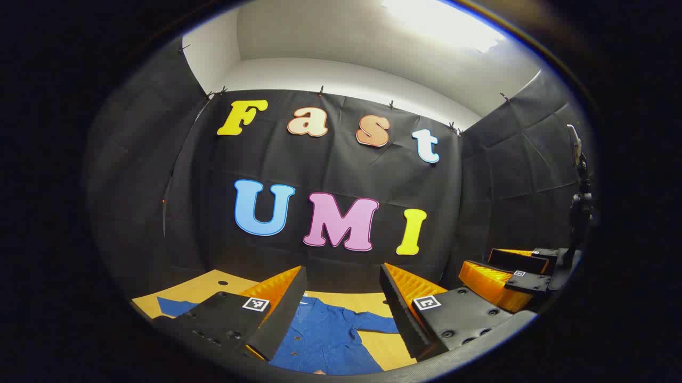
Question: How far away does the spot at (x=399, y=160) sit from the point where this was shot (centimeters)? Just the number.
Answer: 91.6

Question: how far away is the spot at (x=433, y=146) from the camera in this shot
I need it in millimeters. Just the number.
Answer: 952

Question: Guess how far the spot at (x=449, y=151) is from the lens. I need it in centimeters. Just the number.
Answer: 96.4

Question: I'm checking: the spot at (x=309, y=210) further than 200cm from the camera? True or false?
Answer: False

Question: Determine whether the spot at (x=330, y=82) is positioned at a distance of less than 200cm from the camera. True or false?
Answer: True

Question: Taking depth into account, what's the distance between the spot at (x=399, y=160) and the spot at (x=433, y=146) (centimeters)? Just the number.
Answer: 29.6

